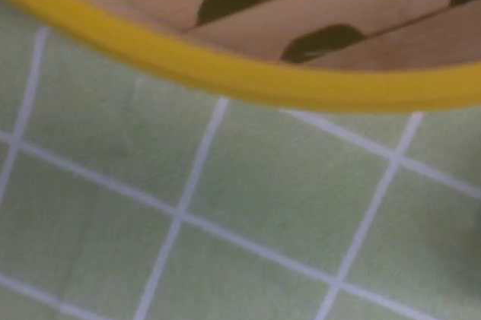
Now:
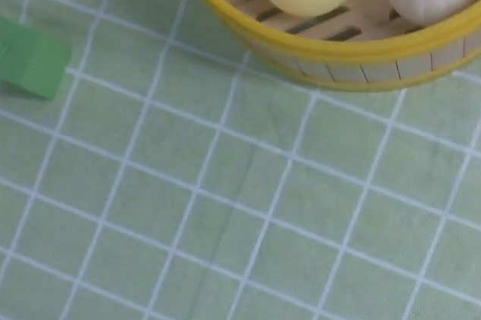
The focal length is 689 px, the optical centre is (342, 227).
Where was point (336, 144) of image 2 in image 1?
[263, 179]
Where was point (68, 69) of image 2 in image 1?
out of view
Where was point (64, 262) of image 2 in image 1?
out of view
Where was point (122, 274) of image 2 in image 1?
out of view
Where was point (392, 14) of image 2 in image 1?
out of view
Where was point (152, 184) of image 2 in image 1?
out of view
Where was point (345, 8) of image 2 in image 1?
out of view
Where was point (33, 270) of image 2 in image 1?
out of view
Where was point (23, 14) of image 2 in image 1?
out of view
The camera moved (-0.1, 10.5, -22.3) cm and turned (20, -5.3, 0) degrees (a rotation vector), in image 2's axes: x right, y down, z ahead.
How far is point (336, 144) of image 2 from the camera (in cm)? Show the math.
Same point in image 1: (263, 179)
Lens distortion: small
Without the rotation = (263, 179) rotated by (-20, 5.3, 0) degrees = (326, 424)
Parallax in y = 424 − 144 = 280 px
Pixels from centre = 424 − 227 = 197 px
Depth = (focal length × move down − pixels from centre × move ahead) / parallax = (689 × 10.5 − 197 × (-22.3)) / 280 = (7234.5 − (-4393.1)) / 280 = 11627.6 / 280 = 41.5 cm
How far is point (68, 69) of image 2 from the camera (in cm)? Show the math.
Same point in image 1: out of view, so can't triangulate
Depth by eye ≈ 44.6 cm
